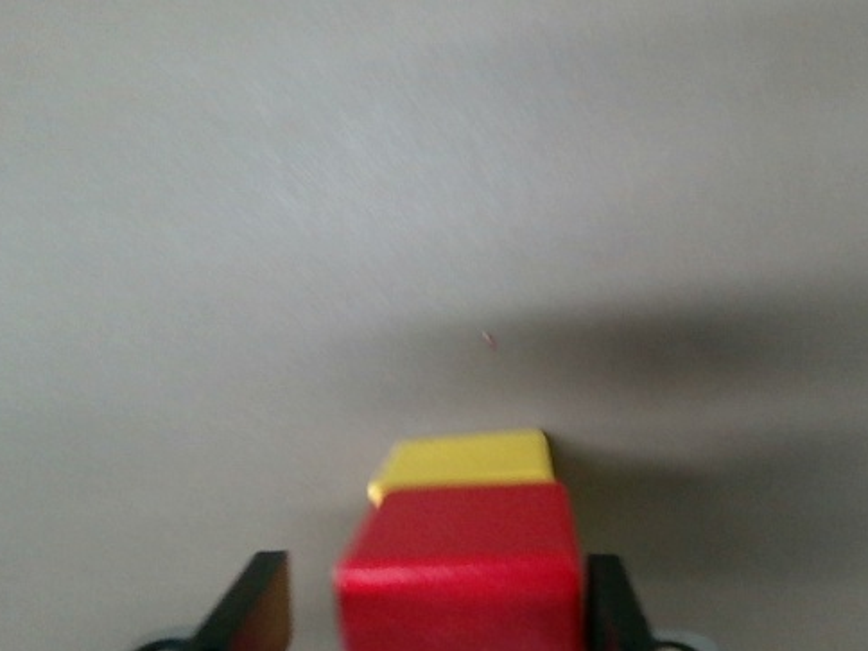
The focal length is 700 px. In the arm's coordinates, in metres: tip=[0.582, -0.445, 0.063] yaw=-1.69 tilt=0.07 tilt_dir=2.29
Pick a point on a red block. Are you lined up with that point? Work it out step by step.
Red block: at (458, 578)
Spot straight below the gripper: (437, 584)
Offset right in the picture ≈ 0.007 m
Offset up in the picture ≈ 0.014 m
Picture right, in the arm's axes = (cos(yaw), sin(yaw)) = (cos(-1.69), sin(-1.69)) = (-0.119, -0.993)
Picture up, in the arm's axes = (-sin(yaw), cos(yaw)) = (0.993, -0.119)
Move = offset right × picture right + offset up × picture up = 0.007 × (-0.119, -0.993) + 0.014 × (0.993, -0.119) = (0.013, -0.009) m
Goal = tip + move = (0.582, -0.445) + (0.013, -0.009) = (0.595, -0.454) m
Distance to move = √(0.013² + (-0.009)²) = 0.016 m
Lined up (within 0.02 m)? 0.016 < 0.02, so yes
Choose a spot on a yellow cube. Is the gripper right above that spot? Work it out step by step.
Yellow cube: at (508, 456)
Spot straight below the gripper: (437, 584)
Offset right in the picture ≈ 0.016 m
Offset up in the picture ≈ 0.016 m
Picture right, in the arm's axes = (cos(yaw), sin(yaw)) = (cos(-1.69), sin(-1.69)) = (-0.119, -0.993)
Picture up, in the arm's axes = (-sin(yaw), cos(yaw)) = (0.993, -0.119)
Move = offset right × picture right + offset up × picture up = 0.016 × (-0.119, -0.993) + 0.016 × (0.993, -0.119) = (0.014, -0.018) m
Goal = tip + move = (0.582, -0.445) + (0.014, -0.018) = (0.596, -0.463) m
Distance to move = √(0.014² + (-0.018)²) = 0.023 m
Lined up (within 0.02 m)? 0.023 ≥ 0.02, so no
